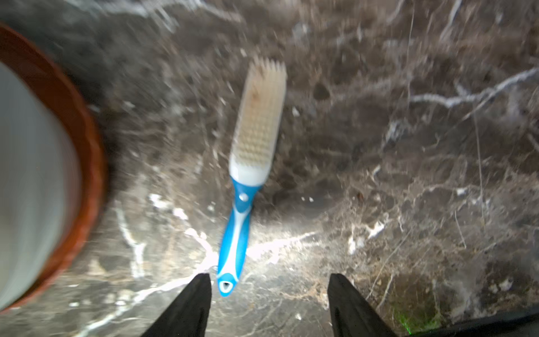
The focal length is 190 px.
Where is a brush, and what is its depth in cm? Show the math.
Position in the image: (262, 98)
Edges: (230, 174), (265, 181)
Size in the image = √((265 − 230)² + (181 − 174)²) = 36 px
True size ≈ 3.2 cm
Distance from the camera = focal length × true size ÷ size in the image = 190 × 3.2 ÷ 36 = 16.9 cm
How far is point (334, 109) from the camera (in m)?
0.179
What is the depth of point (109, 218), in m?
0.168
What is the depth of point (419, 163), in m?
0.188
